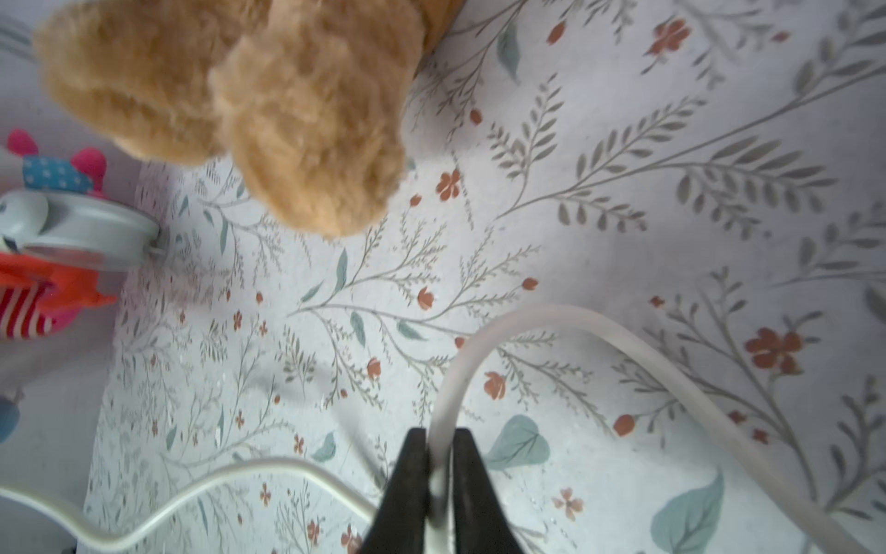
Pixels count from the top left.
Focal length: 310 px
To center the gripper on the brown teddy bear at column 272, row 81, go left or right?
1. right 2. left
2. left
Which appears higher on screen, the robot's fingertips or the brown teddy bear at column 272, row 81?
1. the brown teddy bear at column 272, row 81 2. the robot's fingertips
1. the brown teddy bear at column 272, row 81
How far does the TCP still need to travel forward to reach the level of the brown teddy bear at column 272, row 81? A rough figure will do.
3 centimeters
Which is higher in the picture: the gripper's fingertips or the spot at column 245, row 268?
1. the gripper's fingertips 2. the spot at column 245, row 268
2. the spot at column 245, row 268
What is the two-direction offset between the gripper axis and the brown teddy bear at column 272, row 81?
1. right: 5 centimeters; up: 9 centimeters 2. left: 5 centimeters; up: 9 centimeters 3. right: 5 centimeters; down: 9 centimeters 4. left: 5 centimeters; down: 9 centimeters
2. left: 5 centimeters; up: 9 centimeters
